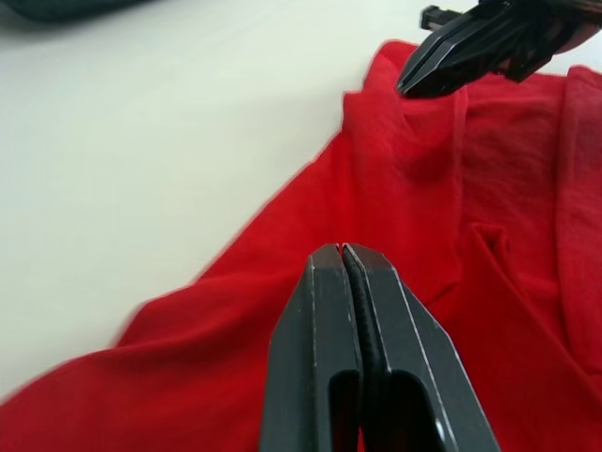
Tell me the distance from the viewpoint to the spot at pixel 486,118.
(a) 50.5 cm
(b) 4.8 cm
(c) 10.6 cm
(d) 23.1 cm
d
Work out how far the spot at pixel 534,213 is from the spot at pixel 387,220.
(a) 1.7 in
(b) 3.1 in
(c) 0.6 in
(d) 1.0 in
b
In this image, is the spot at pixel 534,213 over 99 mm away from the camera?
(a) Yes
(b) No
a
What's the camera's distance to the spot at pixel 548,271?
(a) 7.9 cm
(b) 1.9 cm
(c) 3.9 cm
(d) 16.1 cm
d
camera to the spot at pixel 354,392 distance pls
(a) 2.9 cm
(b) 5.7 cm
b
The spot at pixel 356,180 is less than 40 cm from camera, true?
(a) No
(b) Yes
b
